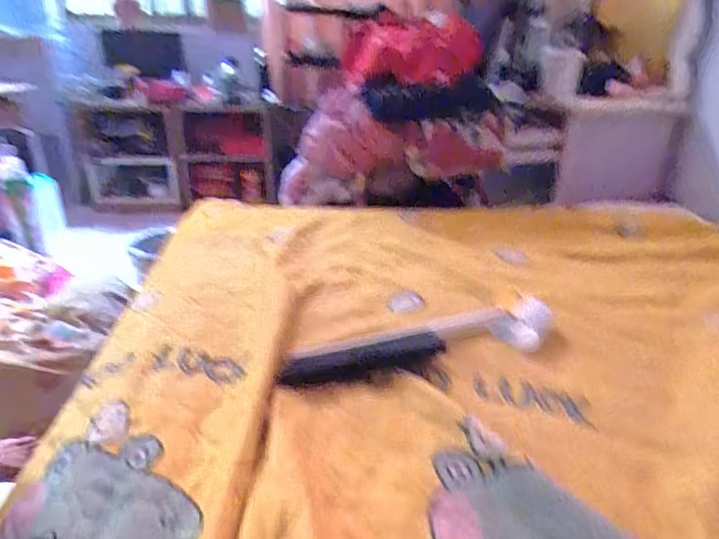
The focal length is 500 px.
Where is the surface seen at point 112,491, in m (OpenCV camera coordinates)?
(-0.261, 0.235, 0.534)

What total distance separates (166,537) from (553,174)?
1592 millimetres

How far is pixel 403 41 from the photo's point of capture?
1340 mm

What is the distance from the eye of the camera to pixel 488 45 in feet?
5.368

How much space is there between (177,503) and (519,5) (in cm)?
175.1

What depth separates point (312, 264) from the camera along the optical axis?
106.9 cm

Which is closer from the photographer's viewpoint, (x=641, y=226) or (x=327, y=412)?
(x=327, y=412)

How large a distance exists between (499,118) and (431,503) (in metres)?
1.315

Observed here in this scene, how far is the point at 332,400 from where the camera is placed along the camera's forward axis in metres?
0.684

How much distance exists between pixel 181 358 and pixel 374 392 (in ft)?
0.975

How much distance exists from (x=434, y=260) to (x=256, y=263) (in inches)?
15.40

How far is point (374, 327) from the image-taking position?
2.820 feet

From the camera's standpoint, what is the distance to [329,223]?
125.9 cm

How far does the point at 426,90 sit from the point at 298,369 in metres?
1.141

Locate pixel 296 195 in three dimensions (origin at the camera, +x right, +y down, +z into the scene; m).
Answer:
(-0.230, -0.269, 1.834)

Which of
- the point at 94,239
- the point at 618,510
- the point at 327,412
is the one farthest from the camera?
the point at 94,239

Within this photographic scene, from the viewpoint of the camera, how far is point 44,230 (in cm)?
231.9

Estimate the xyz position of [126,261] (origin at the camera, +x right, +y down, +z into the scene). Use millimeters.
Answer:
(-1036, -34, 2250)

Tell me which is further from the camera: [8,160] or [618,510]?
[8,160]

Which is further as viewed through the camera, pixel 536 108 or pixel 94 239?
pixel 94 239

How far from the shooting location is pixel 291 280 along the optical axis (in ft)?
3.229

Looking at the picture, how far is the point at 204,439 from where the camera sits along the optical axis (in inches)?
24.29

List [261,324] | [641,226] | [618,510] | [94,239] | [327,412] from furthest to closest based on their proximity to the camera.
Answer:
[94,239]
[641,226]
[261,324]
[327,412]
[618,510]
